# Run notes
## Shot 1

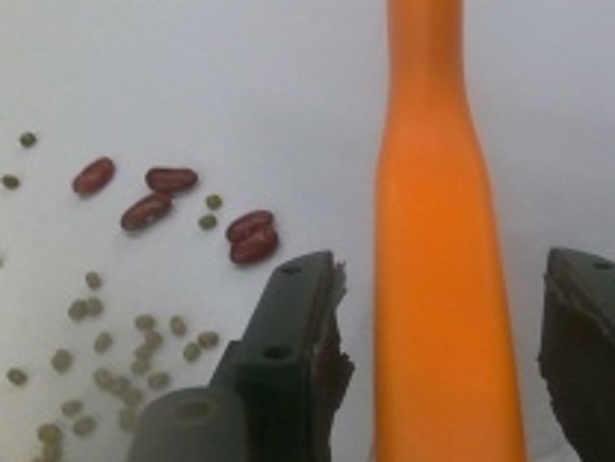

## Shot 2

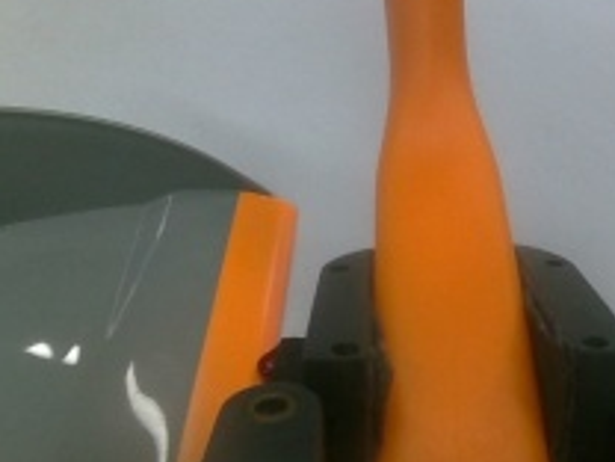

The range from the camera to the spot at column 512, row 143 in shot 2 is 20.5 centimetres.
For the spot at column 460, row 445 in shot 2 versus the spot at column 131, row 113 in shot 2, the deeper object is the spot at column 131, row 113 in shot 2.
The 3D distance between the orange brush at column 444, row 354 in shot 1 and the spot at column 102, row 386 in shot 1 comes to 12.8 centimetres.
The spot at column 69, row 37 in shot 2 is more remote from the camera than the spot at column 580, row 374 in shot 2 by 17.6 centimetres.
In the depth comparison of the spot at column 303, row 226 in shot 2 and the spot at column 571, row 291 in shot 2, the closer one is the spot at column 571, row 291 in shot 2.
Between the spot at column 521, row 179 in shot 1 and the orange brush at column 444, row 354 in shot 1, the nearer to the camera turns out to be the orange brush at column 444, row 354 in shot 1.
